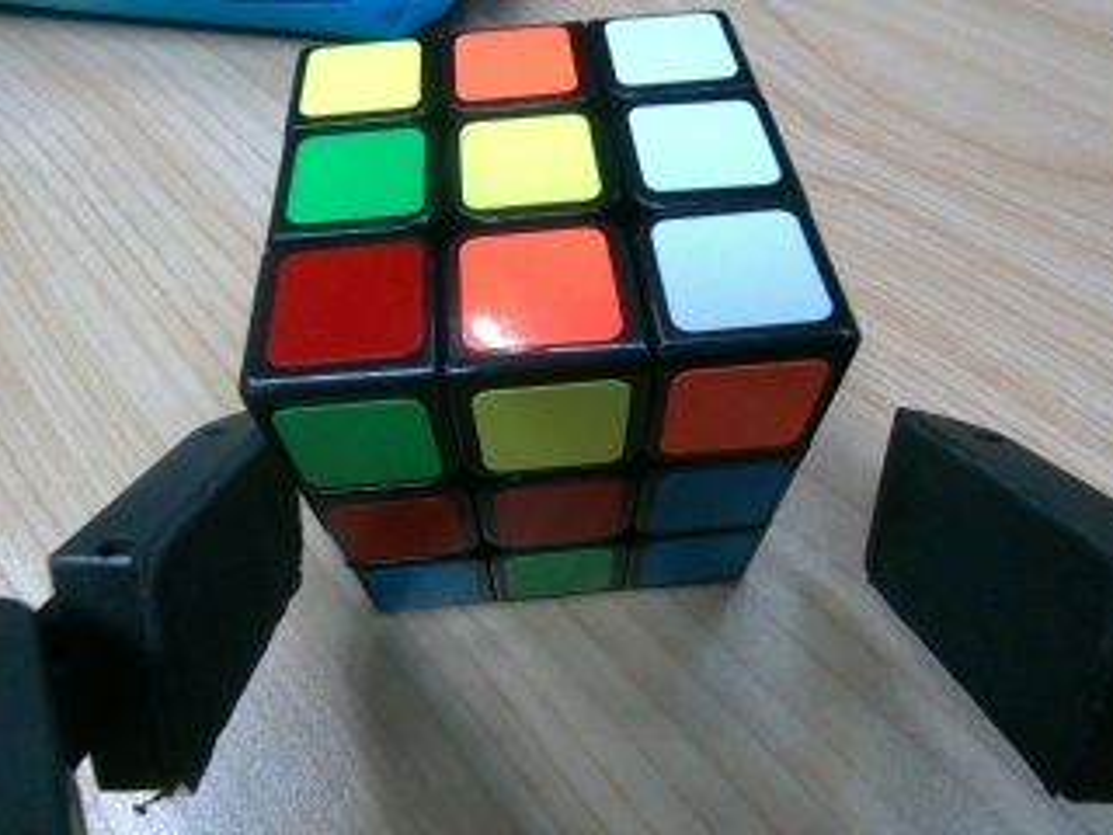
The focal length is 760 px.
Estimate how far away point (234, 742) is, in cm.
10.3
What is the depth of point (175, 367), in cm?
14.0
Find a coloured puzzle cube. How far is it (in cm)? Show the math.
Pixel: (554, 339)
Edge pixels: (247, 337), (836, 285)
Span in pixels = sqrt((836 - 247)**2 + (337 - 285)**2) = 591 px
Physical span ~ 4.8 cm
Depth = focal length * physical span / span in pixels = 760 * 4.8 / 591 = 6.2 cm
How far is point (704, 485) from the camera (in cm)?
7.5
